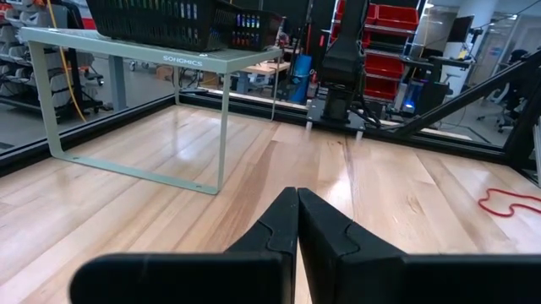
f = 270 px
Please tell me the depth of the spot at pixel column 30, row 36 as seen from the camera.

The depth is 288 mm.

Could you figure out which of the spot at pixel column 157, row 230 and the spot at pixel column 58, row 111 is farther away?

The spot at pixel column 58, row 111, I'd say.

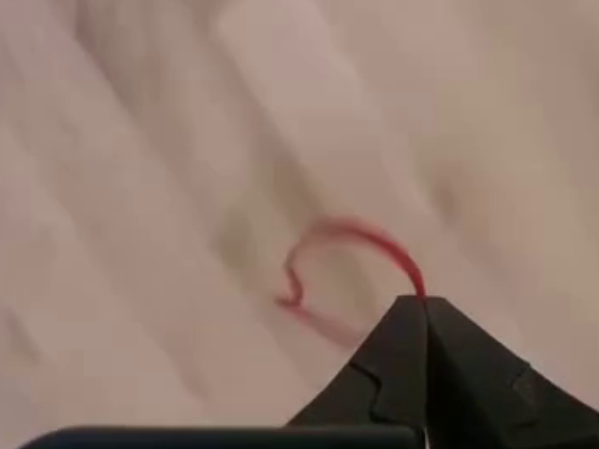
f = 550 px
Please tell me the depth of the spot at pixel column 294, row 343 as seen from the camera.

The depth is 247 mm.

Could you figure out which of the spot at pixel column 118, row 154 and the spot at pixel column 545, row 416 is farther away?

The spot at pixel column 118, row 154, I'd say.

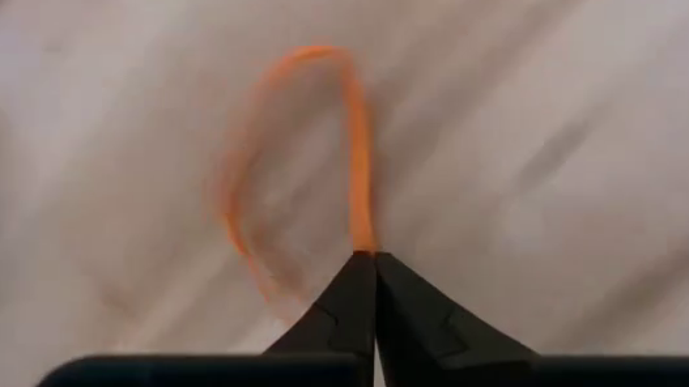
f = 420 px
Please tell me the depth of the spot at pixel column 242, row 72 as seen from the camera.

The depth is 107 mm.

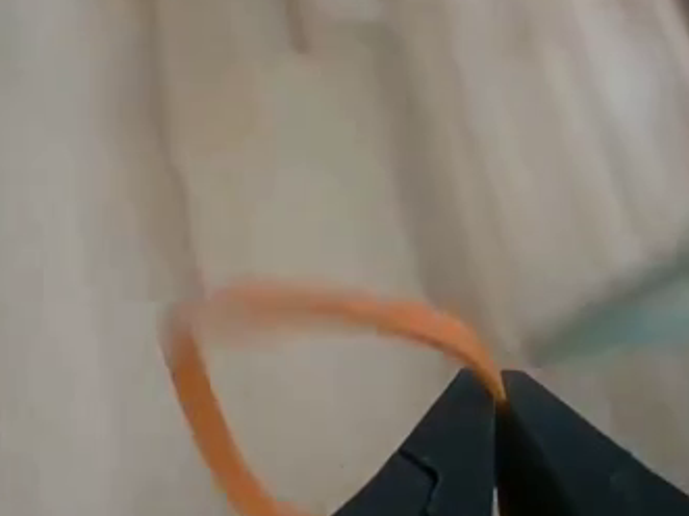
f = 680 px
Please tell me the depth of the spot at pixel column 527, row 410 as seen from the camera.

The depth is 84 mm.

